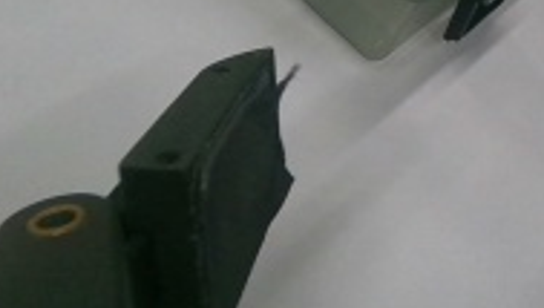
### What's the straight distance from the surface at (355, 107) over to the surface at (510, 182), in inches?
approx. 1.9in

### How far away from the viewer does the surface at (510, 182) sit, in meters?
approx. 0.165m

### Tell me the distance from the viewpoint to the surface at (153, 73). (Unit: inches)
approx. 6.4in

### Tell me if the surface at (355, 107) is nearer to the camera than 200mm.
yes

